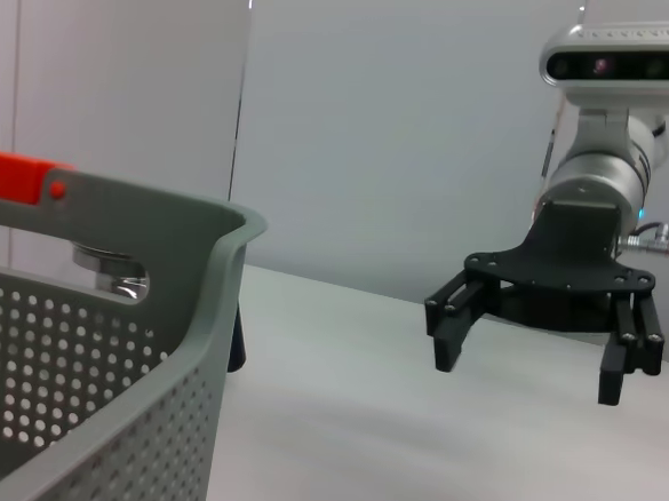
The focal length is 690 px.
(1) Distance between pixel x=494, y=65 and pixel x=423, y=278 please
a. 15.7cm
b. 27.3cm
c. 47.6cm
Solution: b.
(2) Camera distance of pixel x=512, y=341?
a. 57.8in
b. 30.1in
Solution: b.
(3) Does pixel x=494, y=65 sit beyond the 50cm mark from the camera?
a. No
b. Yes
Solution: b.
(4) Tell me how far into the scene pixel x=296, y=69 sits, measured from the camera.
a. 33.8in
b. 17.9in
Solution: a.
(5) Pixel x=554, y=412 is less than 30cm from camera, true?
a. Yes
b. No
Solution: b.
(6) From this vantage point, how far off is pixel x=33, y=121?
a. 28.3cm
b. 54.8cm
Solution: b.
